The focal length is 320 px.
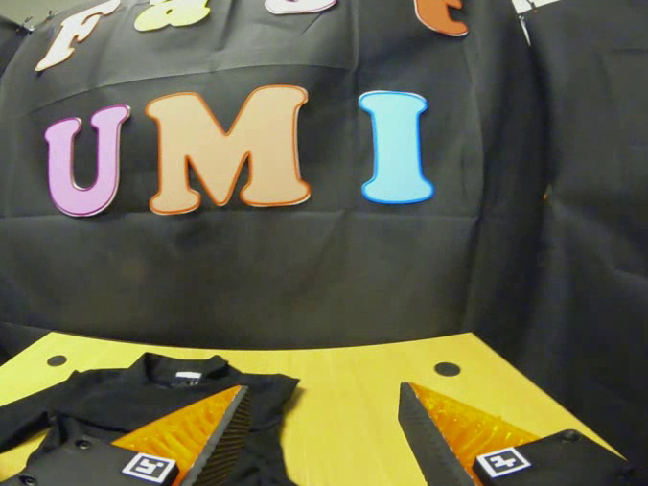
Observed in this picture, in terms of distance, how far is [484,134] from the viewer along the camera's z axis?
0.678m

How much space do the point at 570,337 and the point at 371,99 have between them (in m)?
0.897

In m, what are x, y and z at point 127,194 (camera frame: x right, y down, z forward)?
(-0.435, -0.137, 0.603)

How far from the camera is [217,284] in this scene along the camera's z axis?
651mm

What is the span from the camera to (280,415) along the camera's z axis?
38.0 cm

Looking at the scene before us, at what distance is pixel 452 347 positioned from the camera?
63.1cm

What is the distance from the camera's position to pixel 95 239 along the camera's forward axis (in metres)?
0.603

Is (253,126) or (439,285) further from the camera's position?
(439,285)

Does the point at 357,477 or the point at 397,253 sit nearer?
the point at 357,477

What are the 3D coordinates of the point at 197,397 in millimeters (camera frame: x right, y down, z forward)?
(-194, 263, 403)

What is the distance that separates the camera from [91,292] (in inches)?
23.97

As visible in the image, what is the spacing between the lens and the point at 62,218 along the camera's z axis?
58.3 centimetres

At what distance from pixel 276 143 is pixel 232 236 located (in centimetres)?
23.8

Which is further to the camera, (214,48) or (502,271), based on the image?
(502,271)

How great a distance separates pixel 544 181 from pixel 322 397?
861mm

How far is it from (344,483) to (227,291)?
1.644ft

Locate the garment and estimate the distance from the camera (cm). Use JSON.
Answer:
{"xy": [130, 403], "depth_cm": 35.0}

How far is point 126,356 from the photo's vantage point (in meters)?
0.531
